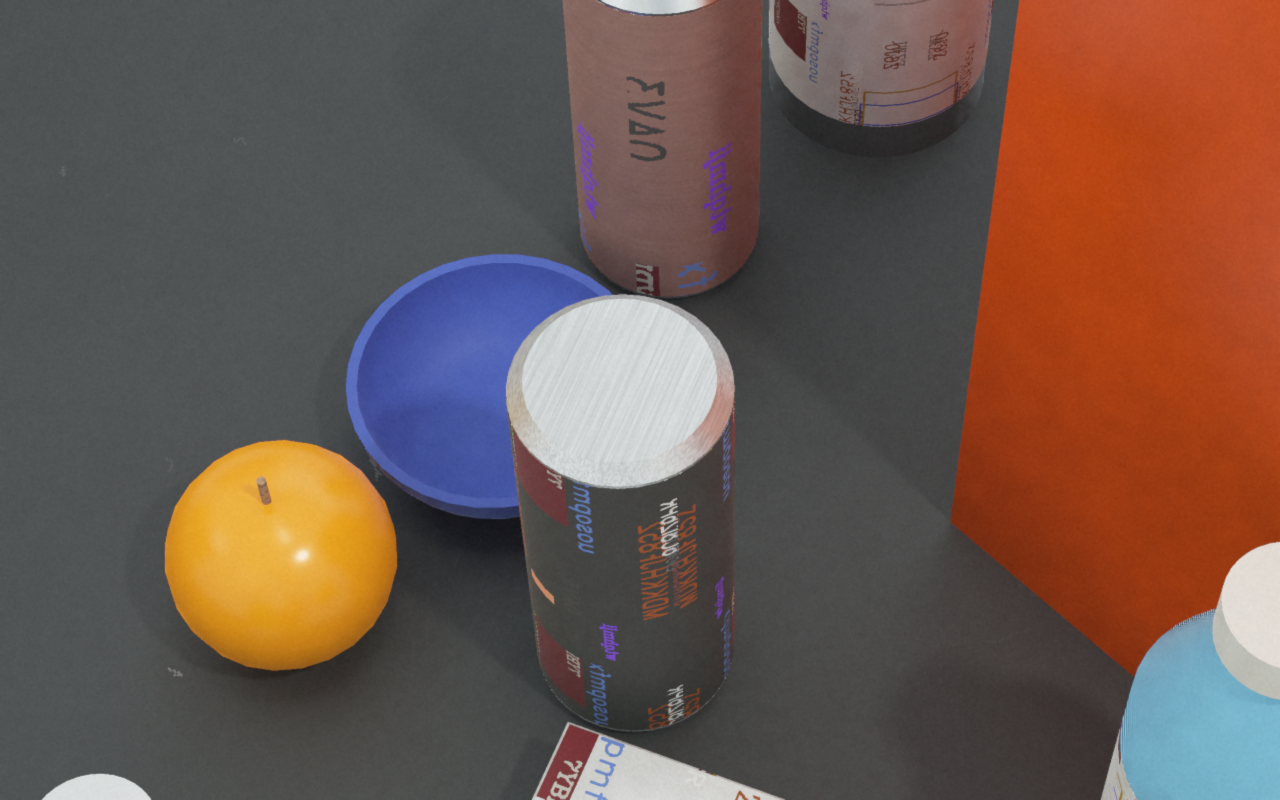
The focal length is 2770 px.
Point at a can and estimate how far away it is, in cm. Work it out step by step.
Pixel: (627, 507)
Edge pixels: (520, 513), (734, 513)
Size in the image = 734 - 520 = 214 px
Actual size ~ 5.2 cm
Distance from the camera = focal length * actual size / size in the image = 2770 * 5.2 / 214 = 67.3 cm
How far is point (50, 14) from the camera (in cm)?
87.9
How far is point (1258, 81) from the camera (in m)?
0.54
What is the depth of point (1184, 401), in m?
0.64
